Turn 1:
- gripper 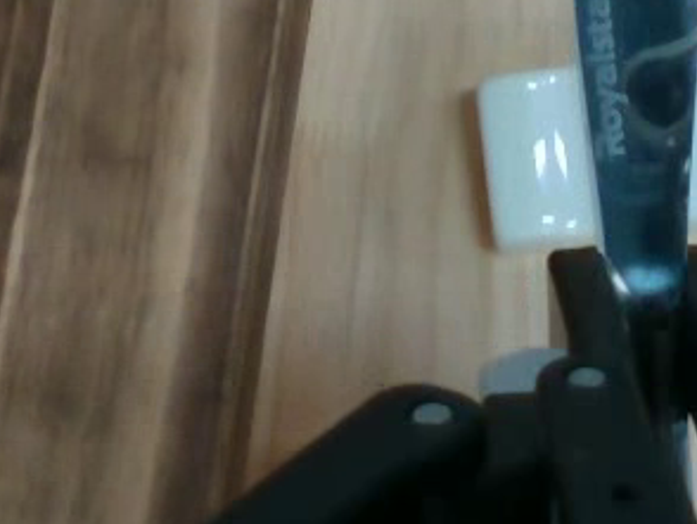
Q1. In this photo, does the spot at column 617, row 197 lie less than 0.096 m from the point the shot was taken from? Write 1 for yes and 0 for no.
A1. 0

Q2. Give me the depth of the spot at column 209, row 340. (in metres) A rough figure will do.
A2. Along the camera's viewing axis, the spot at column 209, row 340 is 0.26 m out.

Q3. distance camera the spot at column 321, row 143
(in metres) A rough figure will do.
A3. In camera coordinates, the spot at column 321, row 143 has a depth of 0.37 m.

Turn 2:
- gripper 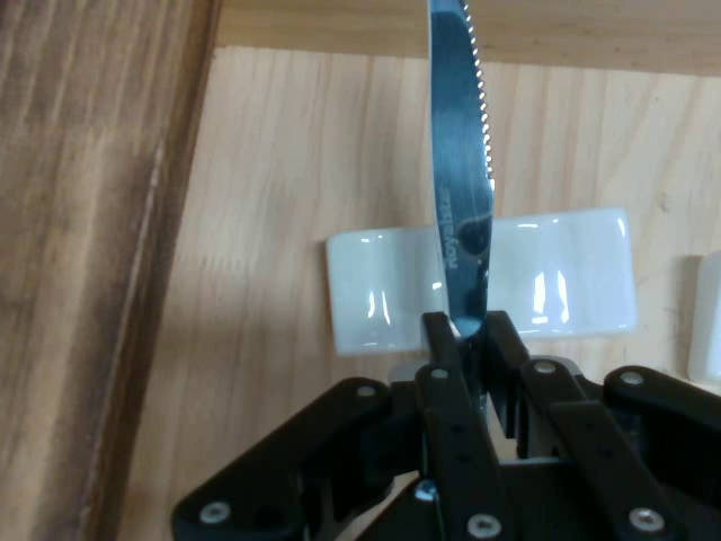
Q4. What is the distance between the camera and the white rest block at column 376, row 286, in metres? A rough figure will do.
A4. Seen from the camera, the white rest block at column 376, row 286 lies at a depth of 0.23 m.

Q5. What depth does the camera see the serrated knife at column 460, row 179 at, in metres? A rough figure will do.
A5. The serrated knife at column 460, row 179 has a depth from the camera of 0.18 m.

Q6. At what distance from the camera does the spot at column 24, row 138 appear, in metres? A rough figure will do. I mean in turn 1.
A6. From the lens, the spot at column 24, row 138 is about 0.28 m away.

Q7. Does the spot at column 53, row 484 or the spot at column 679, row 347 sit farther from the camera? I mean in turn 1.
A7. Depth comparison of the spot at column 53, row 484 and the spot at column 679, row 347: the farther is the spot at column 53, row 484.

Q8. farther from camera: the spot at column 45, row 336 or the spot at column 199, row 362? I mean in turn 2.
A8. Of the pair the spot at column 45, row 336 and the spot at column 199, row 362, the one farther out is the spot at column 199, row 362.

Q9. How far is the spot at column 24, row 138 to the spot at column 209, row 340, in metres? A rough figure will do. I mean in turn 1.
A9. The distance of the spot at column 24, row 138 from the spot at column 209, row 340 is about 0.06 m.

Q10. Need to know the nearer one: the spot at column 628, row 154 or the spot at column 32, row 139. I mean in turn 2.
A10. Measured from the camera, the closer of the spot at column 628, row 154 and the spot at column 32, row 139 is the spot at column 32, row 139.

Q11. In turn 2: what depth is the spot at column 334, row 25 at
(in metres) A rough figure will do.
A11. The photo places the spot at column 334, row 25 at a depth of 0.25 m.

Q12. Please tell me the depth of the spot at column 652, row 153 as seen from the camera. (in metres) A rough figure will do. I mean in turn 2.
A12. The depth of the spot at column 652, row 153 is 0.24 m.

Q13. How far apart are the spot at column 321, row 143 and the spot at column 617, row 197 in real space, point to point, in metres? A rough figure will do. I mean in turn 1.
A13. The distance from the spot at column 321, row 143 to the spot at column 617, row 197 is 0.19 m.

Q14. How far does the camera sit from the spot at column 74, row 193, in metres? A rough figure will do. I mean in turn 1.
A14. Measured from the camera, the spot at column 74, row 193 is 0.27 m away.

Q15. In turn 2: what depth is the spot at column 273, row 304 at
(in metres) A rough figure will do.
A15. The spot at column 273, row 304 lies at roughly 0.25 m from the camera.

